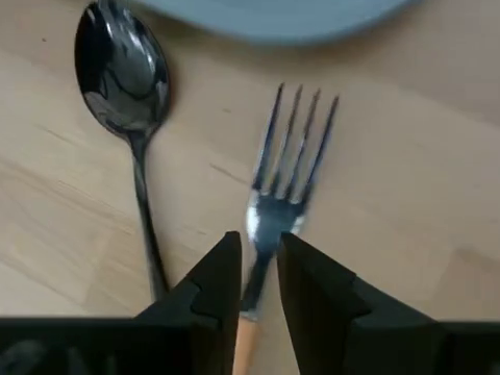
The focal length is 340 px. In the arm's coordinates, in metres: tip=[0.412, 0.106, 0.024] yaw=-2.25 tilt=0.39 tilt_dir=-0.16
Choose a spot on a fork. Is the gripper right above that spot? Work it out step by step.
Fork: pixel (278, 204)
Where the gripper would land: (271, 231)
Offset right in the picture ≈ 0.003 m
Offset up in the picture ≈ 0.011 m
Picture right, in the arm's axes = (cos(yaw), sin(yaw)) = (cos(-2.25), sin(-2.25)) = (-0.628, -0.778)
Picture up, in the arm's axes = (-sin(yaw), cos(yaw)) = (0.778, -0.628)
Move = offset right · picture right + offset up · picture up = 0.003 · (-0.628, -0.778) + 0.011 · (0.778, -0.628) = (0.007, -0.009) m
Target = tip + move = (0.412, 0.106) + (0.007, -0.009) = (0.419, 0.097) m
Length of the move = √(0.007² + (-0.009)²) = 0.011 m
Lined up (within 0.02 m)? 0.011 < 0.02, so yes
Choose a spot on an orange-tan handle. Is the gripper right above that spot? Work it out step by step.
Orange-tan handle: pixel (248, 327)
Where the gripper would land: (271, 231)
Offset right in the picture ≈ -0.010 m
Offset up in the picture ≈ -0.042 m
Picture right, in the arm's axes = (cos(yaw), sin(yaw)) = (cos(-2.25), sin(-2.25)) = (-0.628, -0.778)
Picture up, in the arm's axes = (-sin(yaw), cos(yaw)) = (0.778, -0.628)
Move = offset right · picture right + offset up · picture up = -0.010 · (-0.628, -0.778) + (-0.042) · (0.778, -0.628) = (-0.026, 0.034) m
Target = tip + move = (0.412, 0.106) + (-0.026, 0.034) = (0.386, 0.140) m
Length of the move = √((-0.026)² + 0.034²) = 0.043 m
Lined up (within 0.02 m)? 0.043 ≥ 0.02, so no
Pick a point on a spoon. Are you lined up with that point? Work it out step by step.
Spoon: pixel (121, 66)
Where the gripper would land: (271, 231)
Offset right in the picture ≈ -0.061 m
Offset up in the picture ≈ 0.069 m
Picture right, in the arm's axes = (cos(yaw), sin(yaw)) = (cos(-2.25), sin(-2.25)) = (-0.628, -0.778)
Picture up, in the arm's axes = (-sin(yaw), cos(yaw)) = (0.778, -0.628)
Move = offset right · picture right + offset up · picture up = -0.061 · (-0.628, -0.778) + 0.069 · (0.778, -0.628) = (0.092, 0.004) m
Target = tip + move = (0.412, 0.106) + (0.092, 0.004) = (0.504, 0.110) m
Length of the move = √(0.092² + 0.004²) = 0.092 m
Lined up (within 0.02 m)? 0.092 ≥ 0.02, so no
